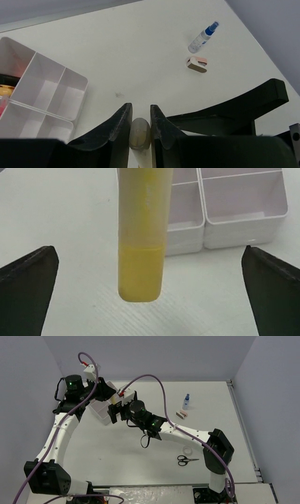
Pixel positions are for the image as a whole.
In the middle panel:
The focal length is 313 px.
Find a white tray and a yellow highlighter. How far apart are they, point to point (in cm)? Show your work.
White tray: at (245, 228), depth ≈ 36.2 cm
Yellow highlighter: at (144, 220), depth ≈ 14.5 cm
Offset in the image plane ≈ 11.7 cm
Depth offset = 36.2 − 14.5 = 21.7 cm
Distance = √(offset in the image plane² + depth offset²) = √(11.7² + 21.7²) = 24.7 cm
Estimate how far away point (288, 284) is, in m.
0.098
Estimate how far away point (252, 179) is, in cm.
36.1
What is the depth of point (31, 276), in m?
0.120
